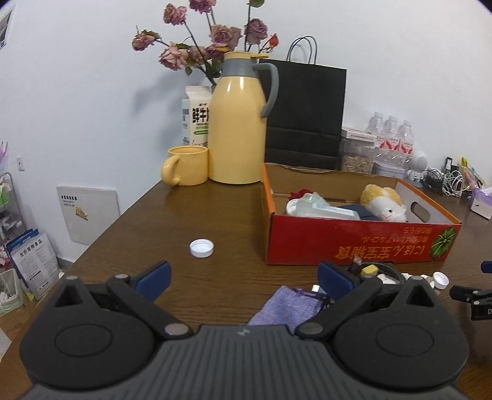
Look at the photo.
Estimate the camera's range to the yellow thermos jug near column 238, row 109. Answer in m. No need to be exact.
0.46

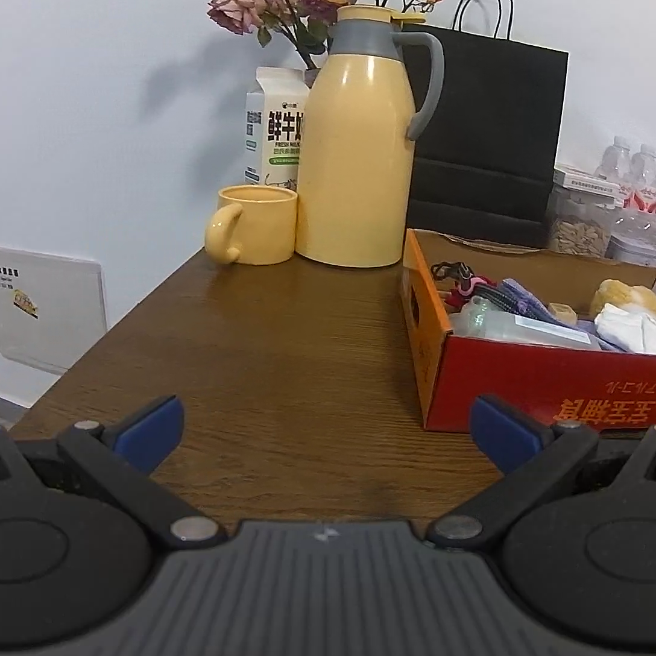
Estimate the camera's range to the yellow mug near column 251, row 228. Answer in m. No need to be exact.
0.50

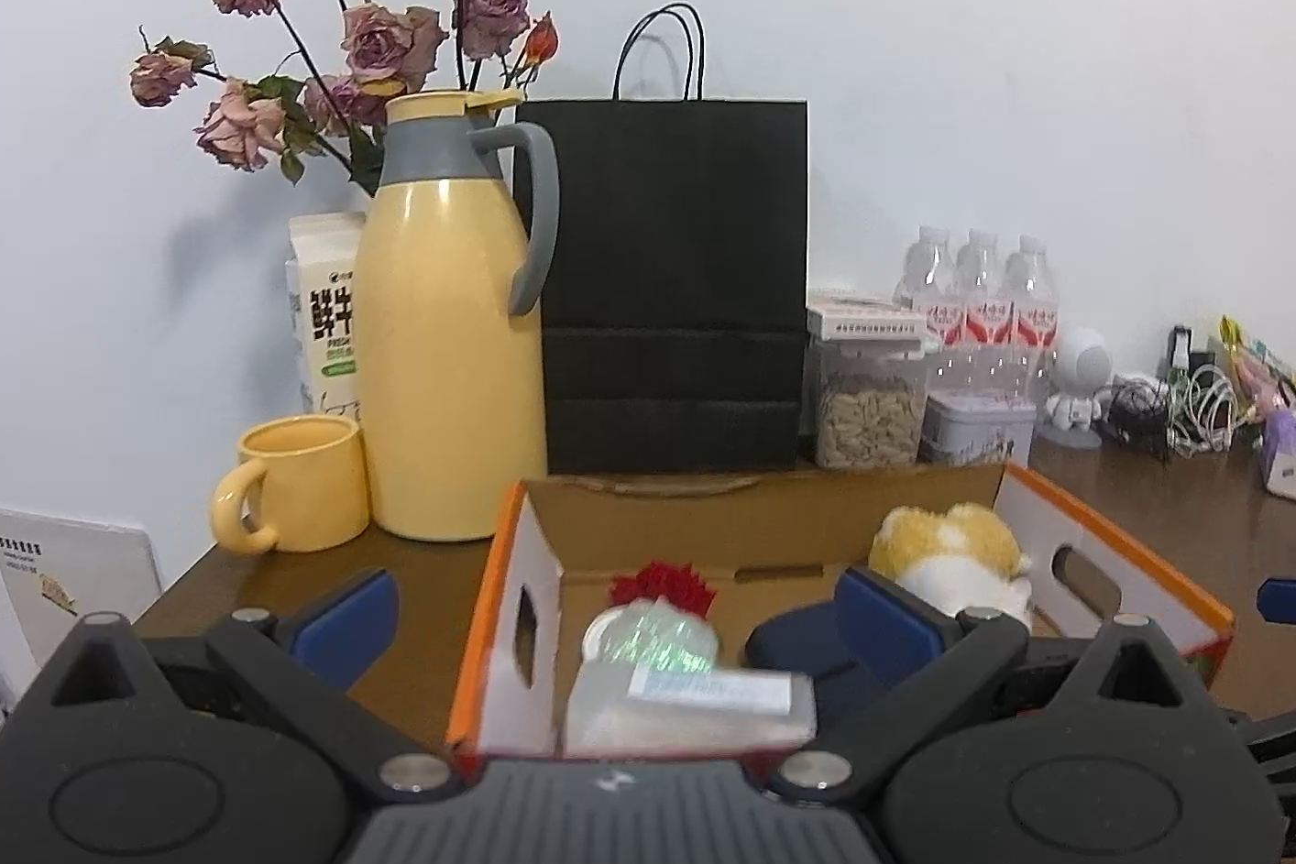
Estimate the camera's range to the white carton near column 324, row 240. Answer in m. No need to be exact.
0.51

